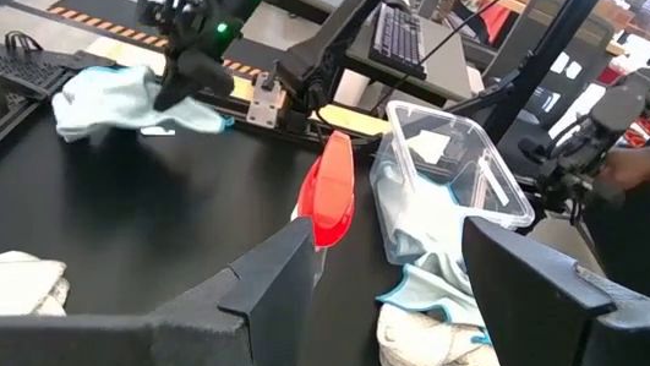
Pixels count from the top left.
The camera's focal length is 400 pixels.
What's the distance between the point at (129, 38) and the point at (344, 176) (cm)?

253.7 cm

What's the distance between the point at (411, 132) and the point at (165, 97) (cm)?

39.6 cm

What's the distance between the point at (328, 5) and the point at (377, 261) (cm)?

65.0 cm

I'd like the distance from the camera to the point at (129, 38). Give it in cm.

236.9 cm

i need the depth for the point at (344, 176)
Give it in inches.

10.6 in

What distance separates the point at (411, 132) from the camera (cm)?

69.1 cm

